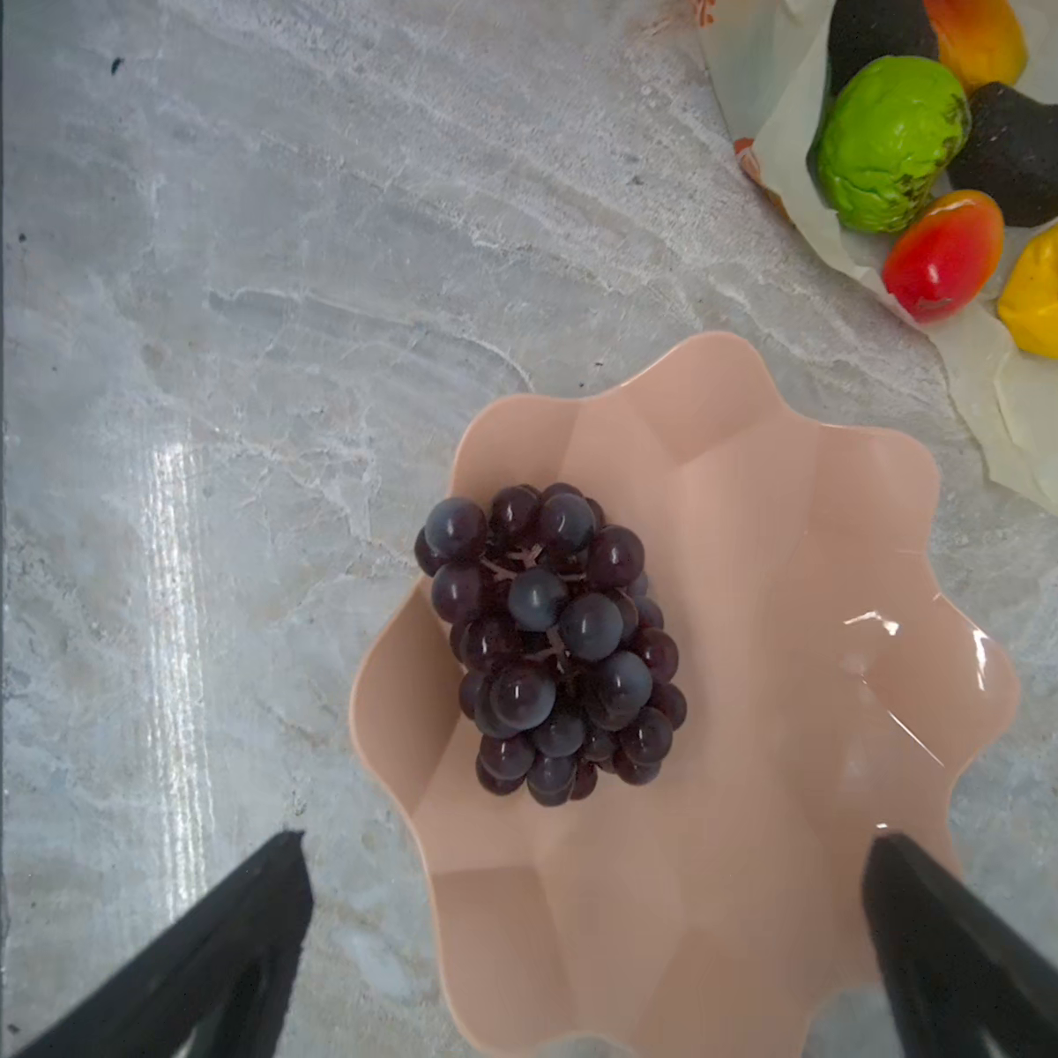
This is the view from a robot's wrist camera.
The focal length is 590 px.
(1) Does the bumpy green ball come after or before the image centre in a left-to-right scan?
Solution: after
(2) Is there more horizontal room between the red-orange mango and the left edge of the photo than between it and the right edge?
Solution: yes
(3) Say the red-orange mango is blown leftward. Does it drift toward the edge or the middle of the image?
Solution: the middle
